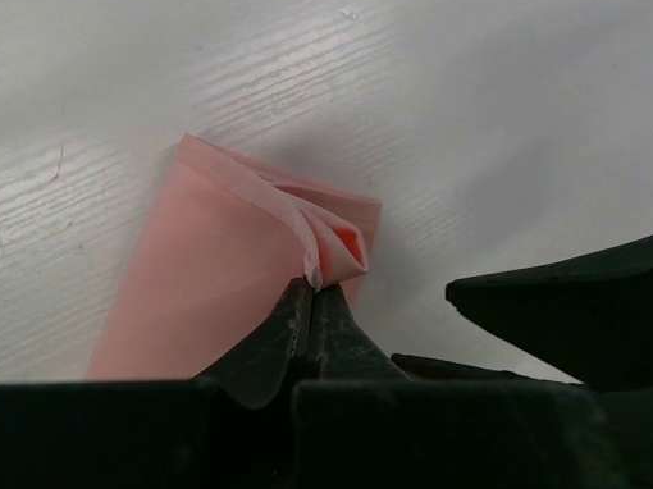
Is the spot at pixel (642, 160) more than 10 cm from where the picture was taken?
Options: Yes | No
Yes
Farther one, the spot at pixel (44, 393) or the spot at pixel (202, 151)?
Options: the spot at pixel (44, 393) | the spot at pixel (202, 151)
the spot at pixel (202, 151)
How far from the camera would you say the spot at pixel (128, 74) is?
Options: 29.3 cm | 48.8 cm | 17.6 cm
17.6 cm
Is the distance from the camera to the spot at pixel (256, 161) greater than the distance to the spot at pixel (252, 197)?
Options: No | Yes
Yes
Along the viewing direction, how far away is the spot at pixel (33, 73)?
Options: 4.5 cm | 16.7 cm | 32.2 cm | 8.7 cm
16.7 cm
